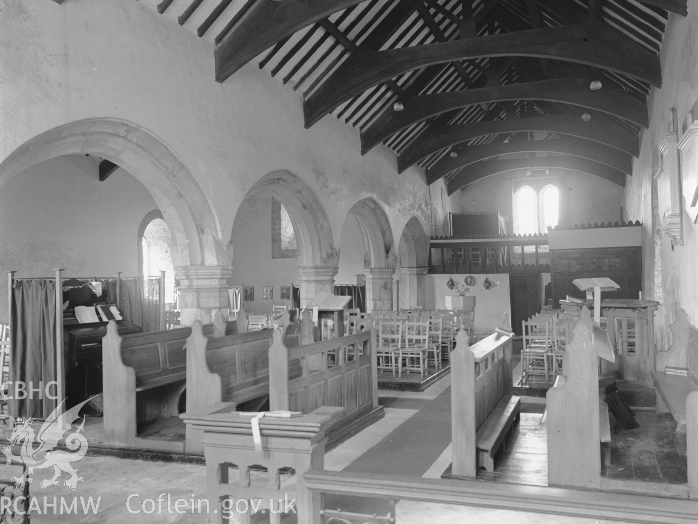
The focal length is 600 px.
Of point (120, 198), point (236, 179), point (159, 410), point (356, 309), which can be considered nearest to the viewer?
point (159, 410)

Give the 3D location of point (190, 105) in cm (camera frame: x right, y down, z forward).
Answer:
(-197, -194, 745)

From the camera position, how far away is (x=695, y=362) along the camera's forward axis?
15.9ft

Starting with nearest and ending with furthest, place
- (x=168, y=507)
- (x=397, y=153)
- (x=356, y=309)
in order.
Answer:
(x=168, y=507) < (x=356, y=309) < (x=397, y=153)

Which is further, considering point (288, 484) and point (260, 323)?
point (260, 323)

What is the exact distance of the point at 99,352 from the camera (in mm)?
6968

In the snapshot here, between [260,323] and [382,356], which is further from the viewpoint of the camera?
[260,323]

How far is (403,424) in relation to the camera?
6.17 m

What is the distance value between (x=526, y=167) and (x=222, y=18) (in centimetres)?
1282

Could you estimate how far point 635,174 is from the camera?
13.2 meters

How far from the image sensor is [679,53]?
6.29 metres

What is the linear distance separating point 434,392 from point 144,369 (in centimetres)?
392

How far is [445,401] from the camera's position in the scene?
24.3ft

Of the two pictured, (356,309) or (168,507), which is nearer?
(168,507)

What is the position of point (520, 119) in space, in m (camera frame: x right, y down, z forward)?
(3.74, -3.09, 13.07)

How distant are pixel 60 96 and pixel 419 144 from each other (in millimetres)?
9926

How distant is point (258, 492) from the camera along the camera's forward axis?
87.9 inches

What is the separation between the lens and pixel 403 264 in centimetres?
1655

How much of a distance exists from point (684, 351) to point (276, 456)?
172 inches

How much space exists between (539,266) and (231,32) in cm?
1095

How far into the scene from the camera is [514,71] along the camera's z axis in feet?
48.3

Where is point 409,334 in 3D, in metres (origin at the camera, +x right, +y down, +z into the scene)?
(1.02, 1.23, 10.23)

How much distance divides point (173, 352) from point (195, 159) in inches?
107
